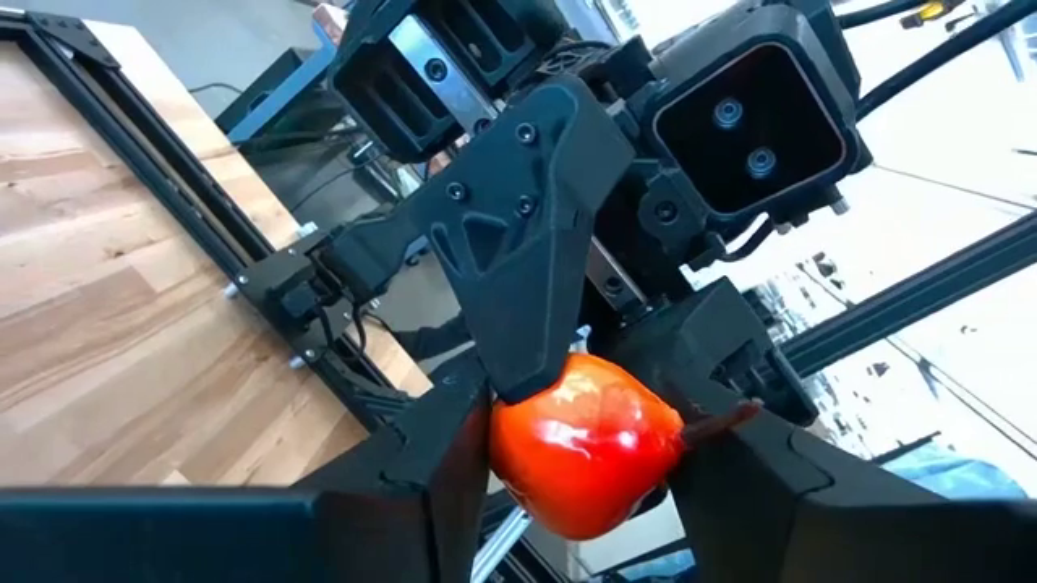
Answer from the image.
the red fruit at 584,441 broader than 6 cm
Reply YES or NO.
NO.
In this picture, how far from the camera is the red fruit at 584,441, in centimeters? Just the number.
8.3
